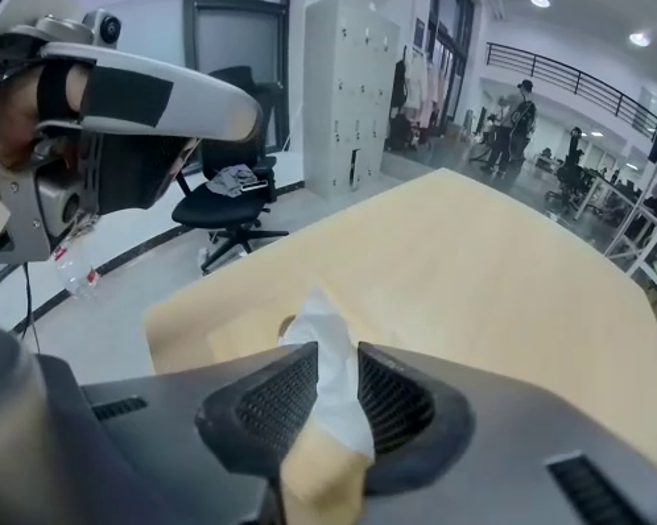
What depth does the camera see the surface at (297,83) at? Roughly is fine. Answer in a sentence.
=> The z-distance from the camera to the surface at (297,83) is 145 cm.
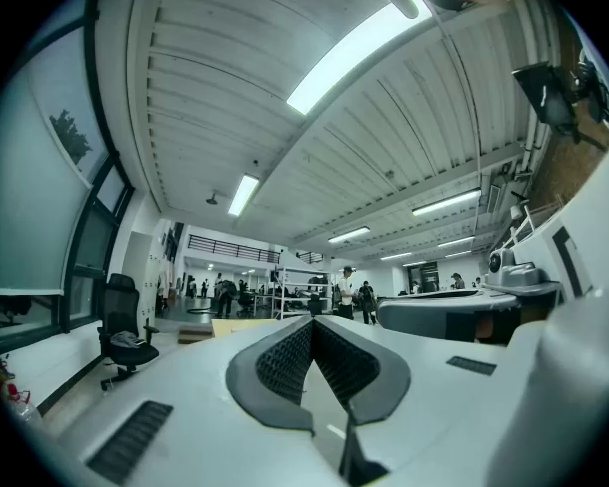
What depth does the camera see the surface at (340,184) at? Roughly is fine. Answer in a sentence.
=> The z-distance from the camera to the surface at (340,184) is 226 cm.
